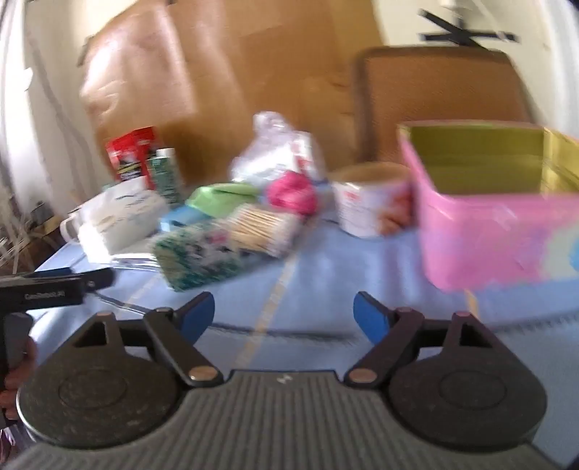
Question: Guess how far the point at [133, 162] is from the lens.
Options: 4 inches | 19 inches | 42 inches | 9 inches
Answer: 19 inches

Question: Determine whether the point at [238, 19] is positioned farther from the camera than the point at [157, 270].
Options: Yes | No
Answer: Yes

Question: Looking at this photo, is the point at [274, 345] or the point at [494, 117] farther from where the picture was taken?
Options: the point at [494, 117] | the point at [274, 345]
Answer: the point at [494, 117]

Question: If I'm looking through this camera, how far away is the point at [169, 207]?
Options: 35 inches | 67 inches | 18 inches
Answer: 18 inches

